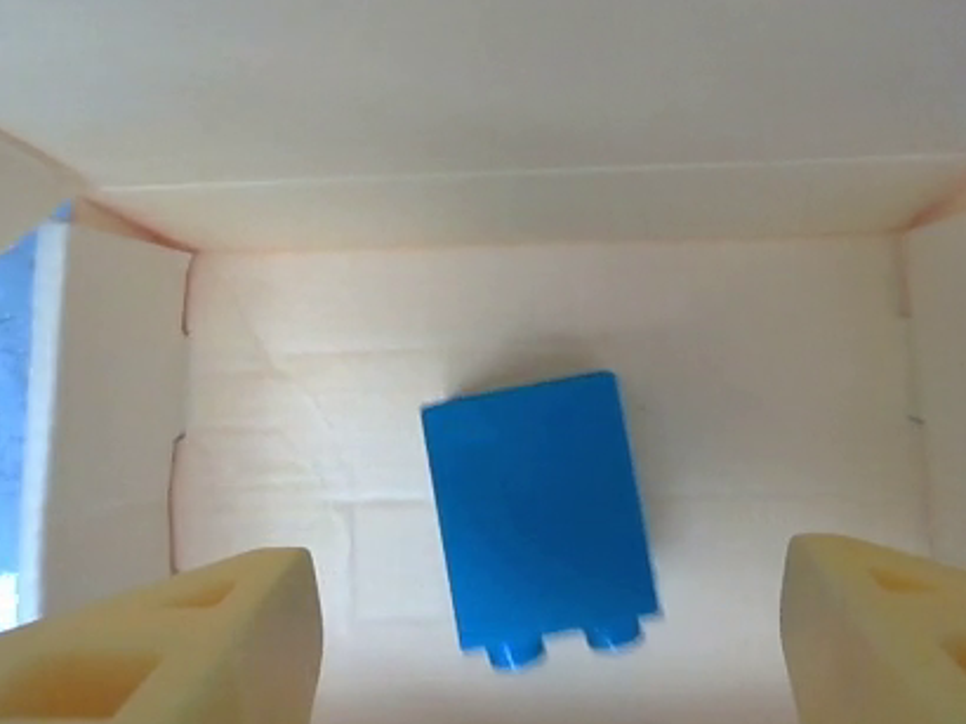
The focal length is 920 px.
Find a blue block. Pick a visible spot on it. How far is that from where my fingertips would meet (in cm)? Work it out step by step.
Where the fingertips would meet: at (550, 585), depth ≈ 9.3 cm
Blue block: at (538, 515), depth ≈ 14.3 cm
Ahead = object depth − fingertip depth = 14.3 − 9.3 = 5.0 cm
Right of the fingertips ≈ -0.1 cm
Down from the fingertips ≈ 0.8 cm
Total distance = √(ahead² + right² + down²) = √(5.0² + (-0.1)² + 0.8²) = 5.1 cm
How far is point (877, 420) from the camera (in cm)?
17.7
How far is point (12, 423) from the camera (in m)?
0.18
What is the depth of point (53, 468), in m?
0.14
